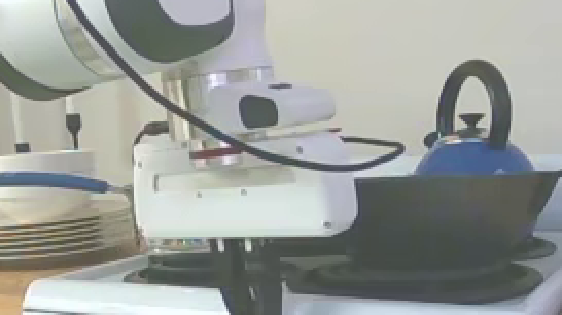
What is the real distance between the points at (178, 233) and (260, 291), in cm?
8.6
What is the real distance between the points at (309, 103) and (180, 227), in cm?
15.8
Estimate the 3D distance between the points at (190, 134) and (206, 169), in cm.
4.3
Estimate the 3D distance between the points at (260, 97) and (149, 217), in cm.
16.5
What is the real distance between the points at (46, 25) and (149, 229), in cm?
20.4
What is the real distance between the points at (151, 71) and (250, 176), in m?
0.12
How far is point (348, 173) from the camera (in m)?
0.59
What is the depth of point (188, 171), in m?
0.64
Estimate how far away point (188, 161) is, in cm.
63.9
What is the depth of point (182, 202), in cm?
65.1
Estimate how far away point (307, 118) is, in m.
0.57
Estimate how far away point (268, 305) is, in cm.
64.1
